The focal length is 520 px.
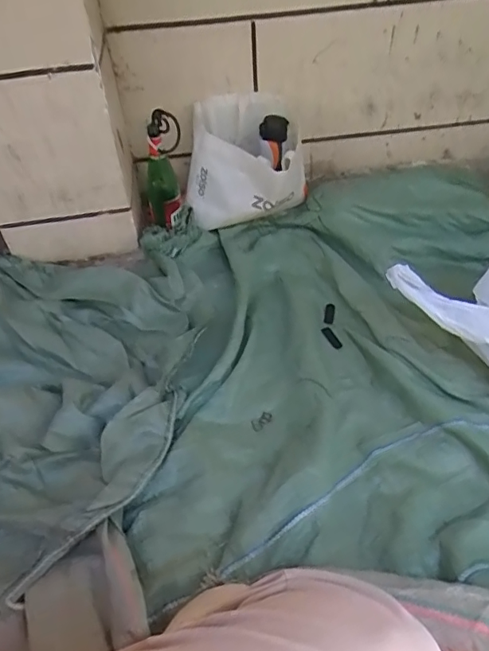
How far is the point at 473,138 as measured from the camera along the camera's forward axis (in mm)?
1417

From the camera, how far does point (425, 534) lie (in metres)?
0.708

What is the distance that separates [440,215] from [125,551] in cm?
92.5

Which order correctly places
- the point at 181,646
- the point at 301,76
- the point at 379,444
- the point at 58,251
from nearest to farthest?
the point at 181,646, the point at 379,444, the point at 58,251, the point at 301,76

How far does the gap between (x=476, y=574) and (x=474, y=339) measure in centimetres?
34.5

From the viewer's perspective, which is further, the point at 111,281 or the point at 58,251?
the point at 58,251

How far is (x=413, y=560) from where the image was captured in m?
0.676

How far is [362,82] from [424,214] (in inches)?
17.15

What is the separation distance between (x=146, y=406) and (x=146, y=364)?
4.91 inches

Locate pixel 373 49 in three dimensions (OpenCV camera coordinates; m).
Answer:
(0.319, -0.684, 1.282)

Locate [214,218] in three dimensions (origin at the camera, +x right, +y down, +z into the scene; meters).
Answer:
(-0.066, -0.237, 1.143)

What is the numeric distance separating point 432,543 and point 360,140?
1.031 metres

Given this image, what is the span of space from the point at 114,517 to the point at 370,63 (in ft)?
3.951

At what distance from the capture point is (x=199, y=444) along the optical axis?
2.638ft

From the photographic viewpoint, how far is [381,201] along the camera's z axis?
1.149 metres

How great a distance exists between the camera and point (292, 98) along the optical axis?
4.272ft

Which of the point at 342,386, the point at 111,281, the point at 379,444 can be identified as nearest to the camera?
the point at 379,444

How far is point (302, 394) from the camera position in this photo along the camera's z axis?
2.824ft

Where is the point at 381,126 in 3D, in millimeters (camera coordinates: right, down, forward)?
(364, -529, 1369)

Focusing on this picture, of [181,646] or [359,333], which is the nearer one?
[181,646]

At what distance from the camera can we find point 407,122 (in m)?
1.373

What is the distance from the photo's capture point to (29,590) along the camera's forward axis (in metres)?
0.655

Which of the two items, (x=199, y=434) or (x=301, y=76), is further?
(x=301, y=76)
